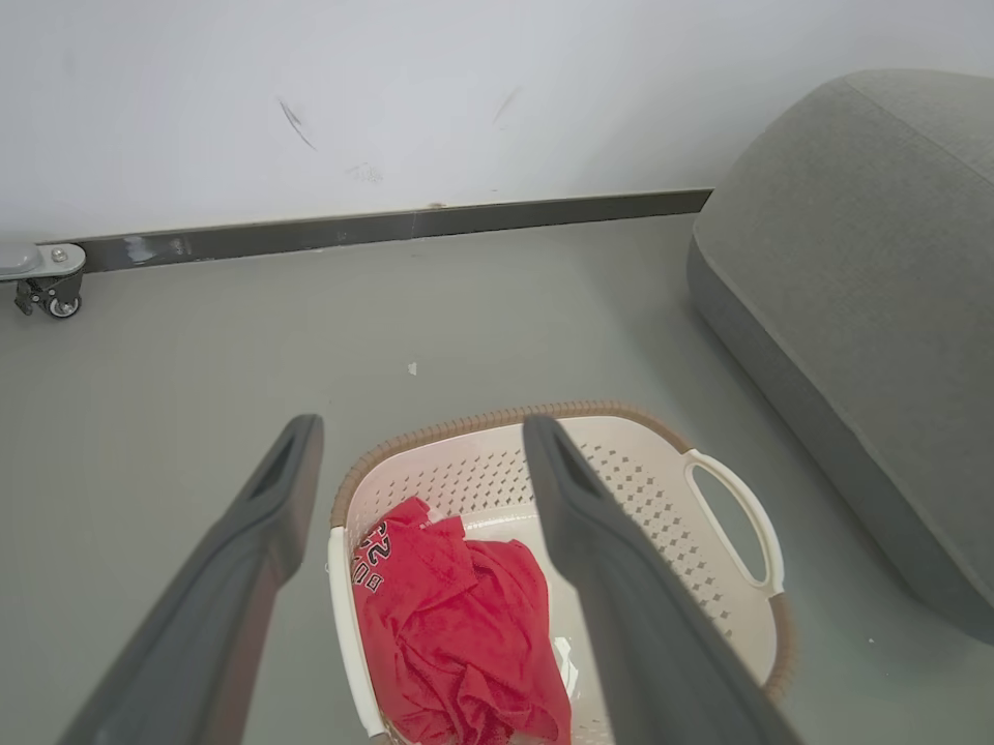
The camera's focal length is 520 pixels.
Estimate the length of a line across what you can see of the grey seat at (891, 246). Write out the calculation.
Real size: about 48.7 cm
Edge pixels: (891, 70), (891, 565)
Apparent size = 565 - 70 = 495 px
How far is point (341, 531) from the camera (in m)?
0.312
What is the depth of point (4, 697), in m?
0.354
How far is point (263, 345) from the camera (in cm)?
58.7
